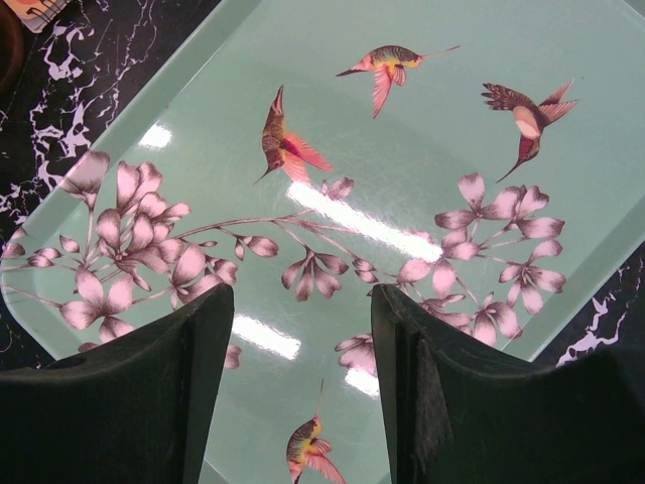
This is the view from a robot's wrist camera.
Is the gripper going to be short of the mint hummingbird tray at (x=444, y=150) even after moving 7 cm in the direction it points? Answer yes or no.
Yes.
What's the sideways correction so the jaws line up with the mint hummingbird tray at (x=444, y=150)?
9.3 cm to the right.
